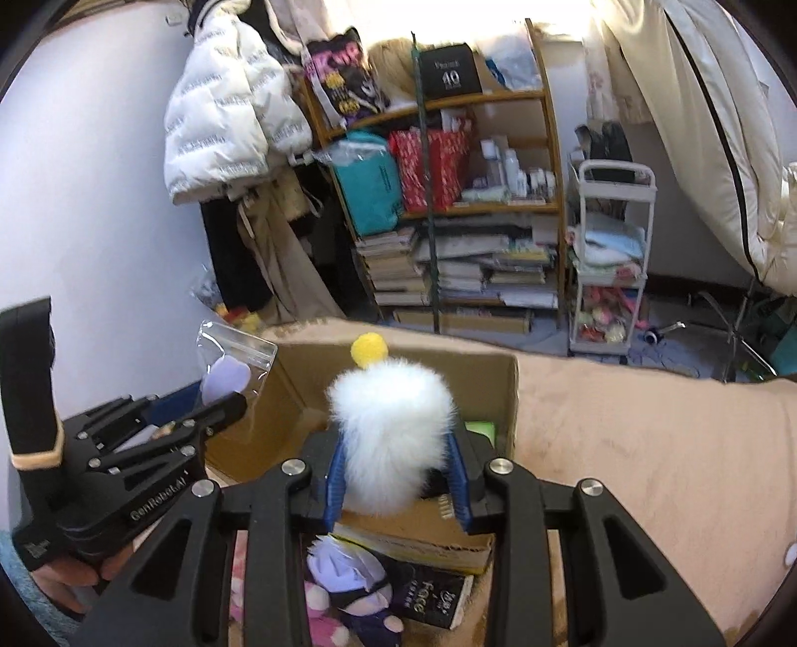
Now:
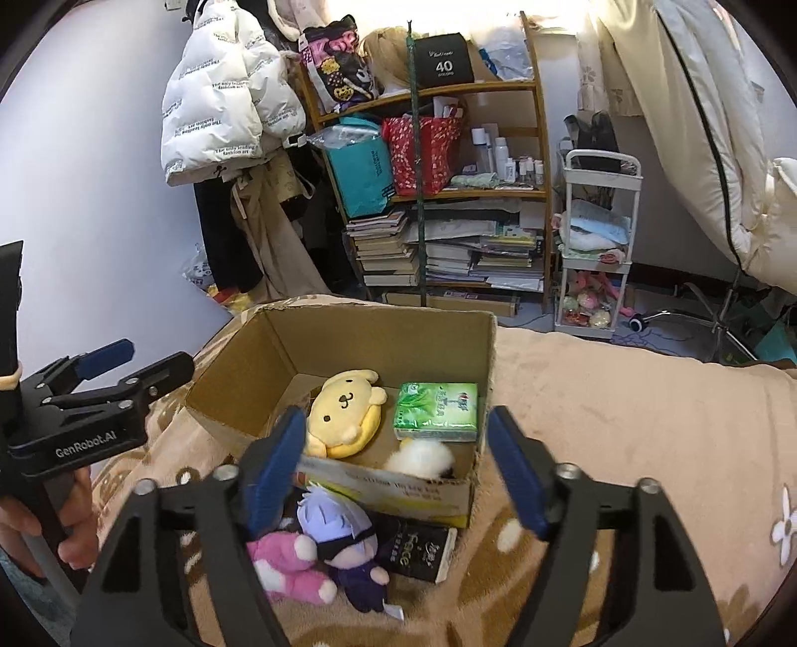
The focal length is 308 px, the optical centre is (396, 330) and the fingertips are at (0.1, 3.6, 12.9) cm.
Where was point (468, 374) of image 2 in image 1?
[487, 413]
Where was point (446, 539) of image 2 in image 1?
[462, 587]
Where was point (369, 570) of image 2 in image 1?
[383, 618]
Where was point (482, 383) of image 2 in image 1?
[502, 424]
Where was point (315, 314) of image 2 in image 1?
[325, 352]
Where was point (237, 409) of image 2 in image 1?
[244, 451]
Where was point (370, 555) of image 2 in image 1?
[384, 605]
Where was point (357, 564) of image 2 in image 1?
[370, 612]
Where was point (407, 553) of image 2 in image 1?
[422, 600]
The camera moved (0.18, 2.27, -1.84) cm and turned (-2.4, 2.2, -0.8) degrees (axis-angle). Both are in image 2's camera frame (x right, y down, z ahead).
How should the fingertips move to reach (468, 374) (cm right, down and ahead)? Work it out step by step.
Same point in image 1: (487, 413)
Lens distortion: too large to triangulate
Depth: about 27.9 cm
Right of the camera: about 6.7 cm
Down from the camera: about 4.0 cm
From the fingertips = (right, down, depth) - fingertips = (6.7, 4.0, 27.9) - (0.1, 3.6, 12.9) = (6.6, 0.4, 15.0) cm
Between the fingers? no
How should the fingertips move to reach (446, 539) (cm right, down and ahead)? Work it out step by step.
Same point in image 1: (462, 587)
Lens distortion: too large to triangulate
Depth: about 18.3 cm
Right of the camera: about 3.6 cm
Down from the camera: about 15.1 cm
From the fingertips = (right, down, depth) - fingertips = (3.6, 15.1, 18.3) - (0.1, 3.6, 12.9) = (3.5, 11.5, 5.4) cm
Between the fingers? no
